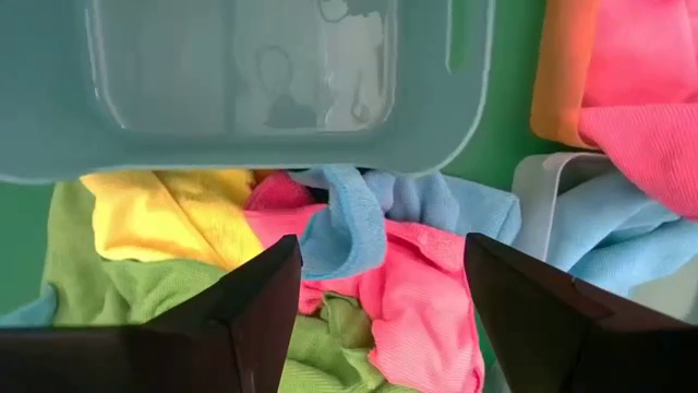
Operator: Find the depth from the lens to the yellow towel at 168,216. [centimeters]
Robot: 25.0
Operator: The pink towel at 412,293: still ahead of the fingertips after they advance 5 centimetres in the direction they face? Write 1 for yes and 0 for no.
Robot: 1
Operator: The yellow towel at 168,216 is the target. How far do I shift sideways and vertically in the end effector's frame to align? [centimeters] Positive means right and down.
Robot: (-13.8, 4.5)
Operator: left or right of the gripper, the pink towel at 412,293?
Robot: right
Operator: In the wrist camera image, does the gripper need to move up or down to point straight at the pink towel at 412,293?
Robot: down
